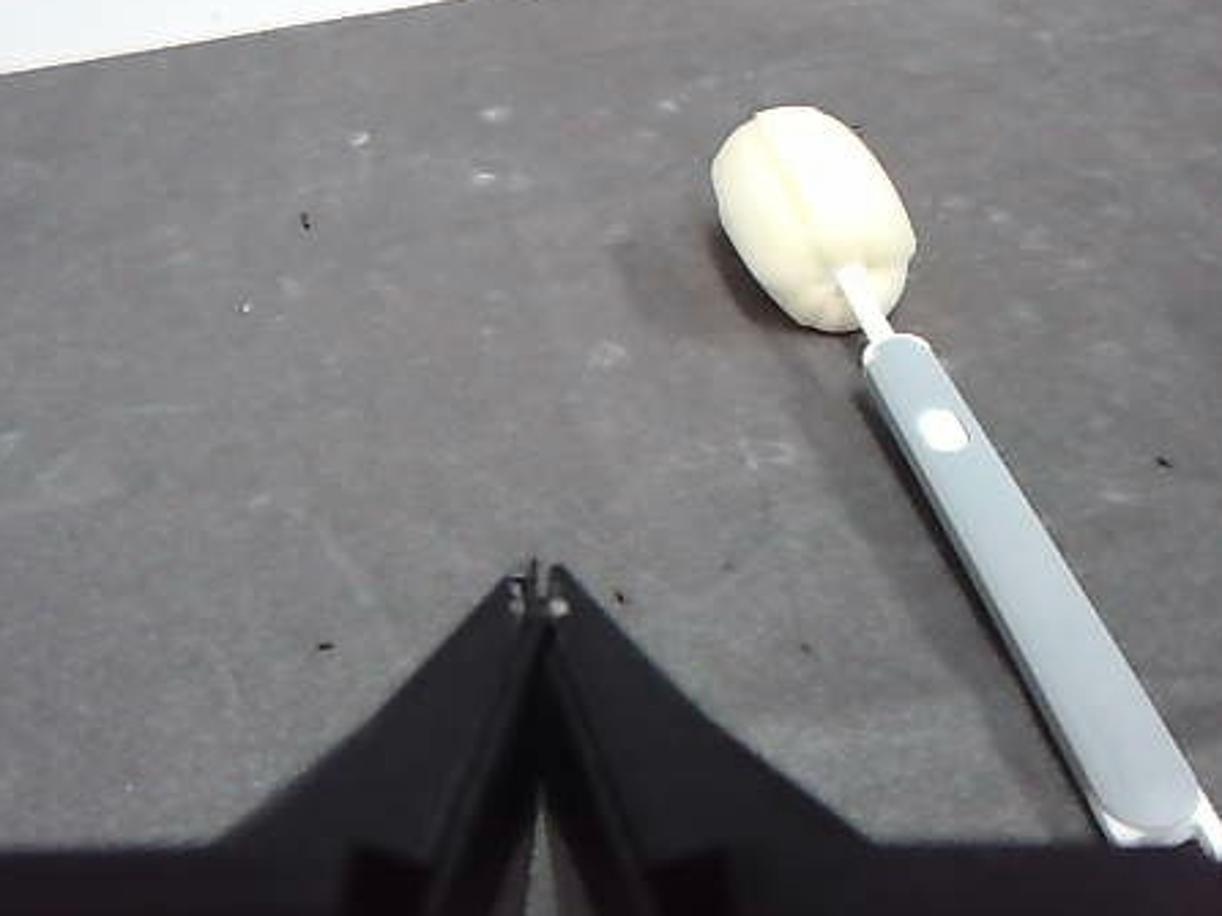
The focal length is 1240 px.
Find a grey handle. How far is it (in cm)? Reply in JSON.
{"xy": [1133, 772], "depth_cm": 23.2}
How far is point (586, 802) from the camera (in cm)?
9.4
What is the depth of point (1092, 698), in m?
0.245
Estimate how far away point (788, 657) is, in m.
0.282
